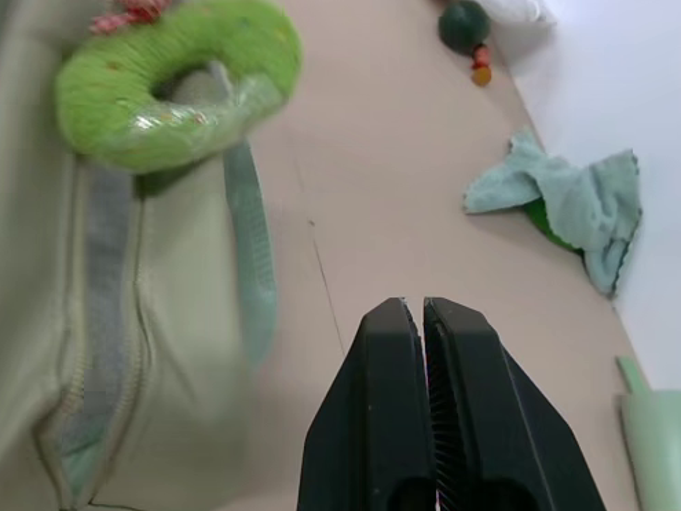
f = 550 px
Q1. closest to cam between the spot at column 597, row 215 and the spot at column 292, row 70?
A1. the spot at column 292, row 70

Q2. How far is the spot at column 292, row 70 to the spot at column 597, row 215?
A2. 19.5 inches

Q3. Of the spot at column 116, row 416 and the spot at column 621, row 150, which lies nearer to the camera?
A3. the spot at column 116, row 416

Q4. Please compare the spot at column 363, row 413 and the spot at column 475, row 3 and say which is nearer to the camera.
A4. the spot at column 363, row 413

Q5. distance from the spot at column 363, row 413 to the spot at column 475, row 3?
A5. 26.1 inches

Q6. How much is the distance from the spot at column 621, row 150 to the spot at column 116, row 416?
A6. 24.2 inches

Q7. Let me know the depth of the spot at column 340, row 401.
A7. 2.9 inches

